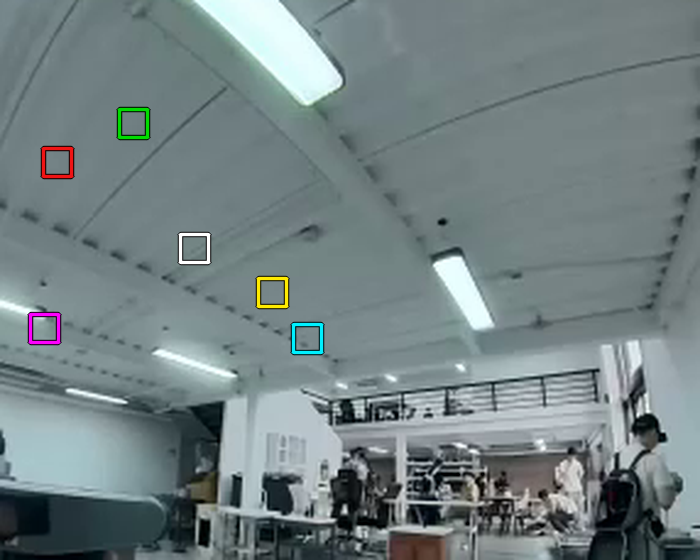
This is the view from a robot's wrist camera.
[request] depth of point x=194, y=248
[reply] Around 2.69 m.
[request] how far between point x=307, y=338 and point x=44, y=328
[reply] Around 3.15 m.
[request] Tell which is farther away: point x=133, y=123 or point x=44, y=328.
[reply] Point x=44, y=328.
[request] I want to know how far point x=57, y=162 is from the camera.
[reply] Around 1.82 m.
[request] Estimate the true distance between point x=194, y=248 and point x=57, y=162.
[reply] Around 1.13 m.
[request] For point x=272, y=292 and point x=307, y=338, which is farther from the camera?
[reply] Point x=307, y=338.
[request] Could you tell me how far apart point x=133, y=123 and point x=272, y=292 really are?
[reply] Around 1.91 m.
